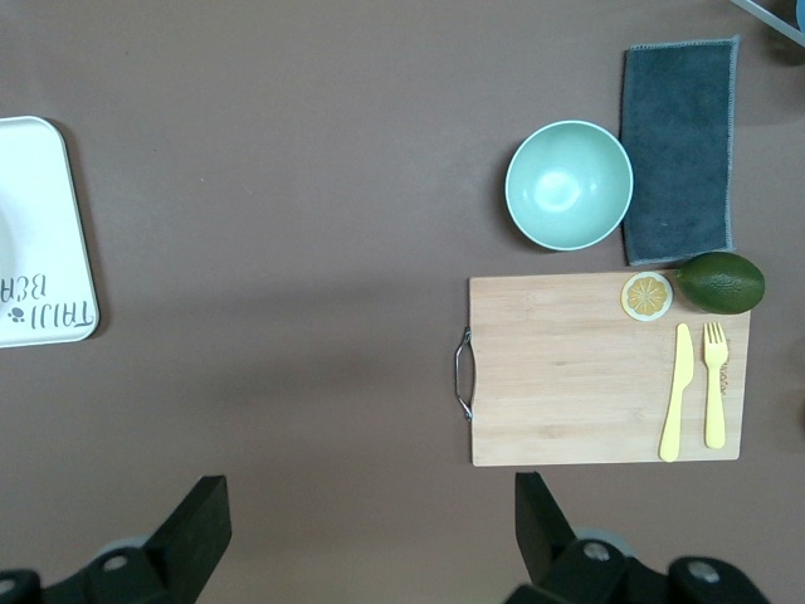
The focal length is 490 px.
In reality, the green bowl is 0.133 m wide.
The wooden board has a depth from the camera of 0.585 m.
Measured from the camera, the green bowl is 0.546 m away.
